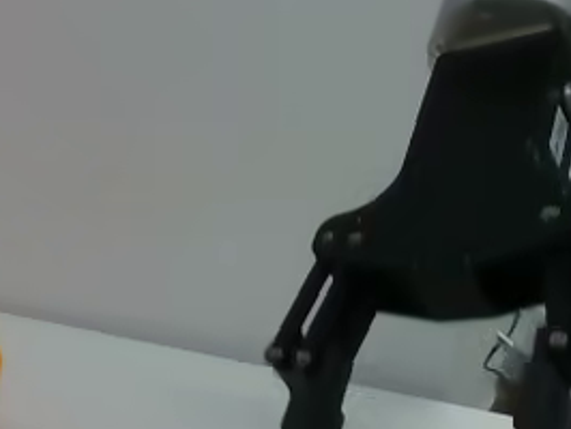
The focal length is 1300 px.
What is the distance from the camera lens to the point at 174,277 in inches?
33.42

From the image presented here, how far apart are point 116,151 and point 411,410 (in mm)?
251

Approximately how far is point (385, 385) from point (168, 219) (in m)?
0.176

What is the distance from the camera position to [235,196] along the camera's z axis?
836 millimetres

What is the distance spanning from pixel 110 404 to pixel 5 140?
8.99 inches

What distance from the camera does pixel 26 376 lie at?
732 millimetres

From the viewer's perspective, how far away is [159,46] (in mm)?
829

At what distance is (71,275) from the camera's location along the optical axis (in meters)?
0.859

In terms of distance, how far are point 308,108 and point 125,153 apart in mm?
122

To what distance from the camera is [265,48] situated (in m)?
0.821

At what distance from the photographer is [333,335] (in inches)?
16.96

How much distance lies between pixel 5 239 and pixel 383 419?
0.931 ft

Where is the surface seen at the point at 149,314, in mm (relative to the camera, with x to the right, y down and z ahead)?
(-90, 66, 854)

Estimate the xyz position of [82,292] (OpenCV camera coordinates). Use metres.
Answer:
(-0.134, 0.052, 0.859)

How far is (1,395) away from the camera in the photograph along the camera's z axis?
2.270 ft

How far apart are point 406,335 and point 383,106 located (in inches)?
5.78

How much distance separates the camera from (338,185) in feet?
2.711

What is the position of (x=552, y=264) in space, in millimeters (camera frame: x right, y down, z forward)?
(81, 15, 404)
